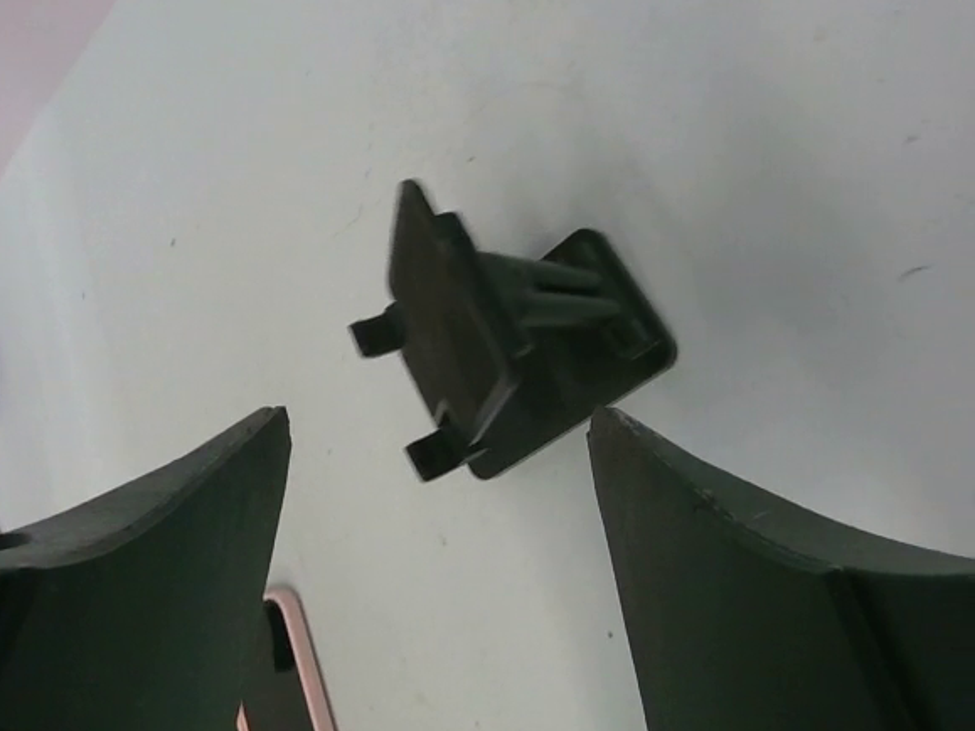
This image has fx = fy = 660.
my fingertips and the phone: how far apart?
It measures 0.344 m.

